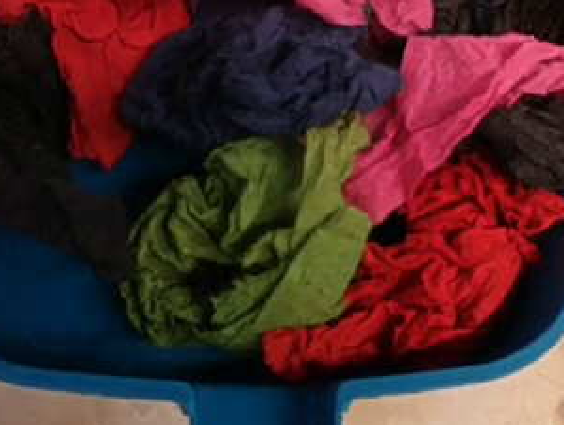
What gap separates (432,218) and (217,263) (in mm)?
37

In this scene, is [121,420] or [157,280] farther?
[121,420]

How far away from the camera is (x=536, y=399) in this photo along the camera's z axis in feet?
0.75

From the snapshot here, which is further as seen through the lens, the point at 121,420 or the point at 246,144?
the point at 121,420

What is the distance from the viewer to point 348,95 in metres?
0.10

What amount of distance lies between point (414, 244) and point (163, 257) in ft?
0.14

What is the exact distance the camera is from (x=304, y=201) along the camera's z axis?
0.10 metres

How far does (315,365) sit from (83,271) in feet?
0.15

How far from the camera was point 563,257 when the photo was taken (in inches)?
4.46

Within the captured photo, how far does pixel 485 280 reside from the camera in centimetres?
11.1

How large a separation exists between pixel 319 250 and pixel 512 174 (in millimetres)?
40

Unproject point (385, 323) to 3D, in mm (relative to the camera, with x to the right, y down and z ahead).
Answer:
(17, 18, 106)

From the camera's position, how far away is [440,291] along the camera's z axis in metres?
0.11

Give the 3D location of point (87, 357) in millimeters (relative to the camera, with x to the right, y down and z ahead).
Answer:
(-34, 25, 110)

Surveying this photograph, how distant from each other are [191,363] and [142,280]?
17mm

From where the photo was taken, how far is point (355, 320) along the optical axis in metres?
0.11

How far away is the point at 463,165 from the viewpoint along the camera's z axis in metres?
0.12

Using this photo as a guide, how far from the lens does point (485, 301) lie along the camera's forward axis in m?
0.11

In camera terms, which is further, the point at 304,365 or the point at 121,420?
the point at 121,420

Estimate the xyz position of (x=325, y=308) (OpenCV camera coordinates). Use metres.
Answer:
(0.007, 0.015, 0.102)
